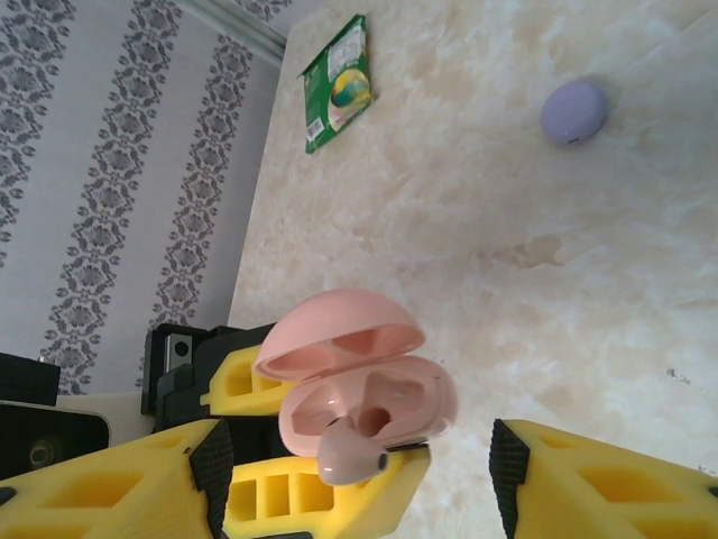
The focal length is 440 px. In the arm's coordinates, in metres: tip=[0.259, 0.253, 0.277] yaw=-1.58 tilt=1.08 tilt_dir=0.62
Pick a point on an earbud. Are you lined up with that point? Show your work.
Earbud: pixel (350, 457)
Going straight down, the gripper lands at: (424, 439)
Error right in the image: about -0.008 m
Error up in the image: about -0.003 m
Image right, in the arm's axes = (cos(yaw), sin(yaw)) = (cos(-1.58), sin(-1.58)) = (-0.009, -1.000)
Image up, in the arm's axes = (-sin(yaw), cos(yaw)) = (1.000, -0.009)
Move = error right * image right + error up * image up = -0.008 * (-0.009, -1.000) + (-0.003) * (1.000, -0.009) = (-0.003, 0.008) m
Target = tip + move = (0.259, 0.253) + (-0.003, 0.008) = (0.256, 0.261) m
Distance to move = sqrt((-0.003)^2 + 0.008^2) = 0.009 m
Lined up (within 0.02 m)? 0.009 < 0.02, so yes
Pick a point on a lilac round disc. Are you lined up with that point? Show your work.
Lilac round disc: pixel (574, 112)
Going straight down, the gripper lands at: (424, 439)
Error right in the image: about -0.017 m, after correcting for the viewing angle (in raw pixels, the point is right of the landing spot)
Error up in the image: about 0.234 m
Image right, in the arm's axes = (cos(yaw), sin(yaw)) = (cos(-1.58), sin(-1.58)) = (-0.009, -1.000)
Image up, in the arm's axes = (-sin(yaw), cos(yaw)) = (1.000, -0.009)
Move = error right * image right + error up * image up = -0.017 * (-0.009, -1.000) + 0.234 * (1.000, -0.009) = (0.234, 0.015) m
Target = tip + move = (0.259, 0.253) + (0.234, 0.015) = (0.493, 0.268) m
Distance to move = sqrt(0.234^2 + 0.015^2) = 0.234 m
Lined up (within 0.02 m)? 0.234 >= 0.02, so no
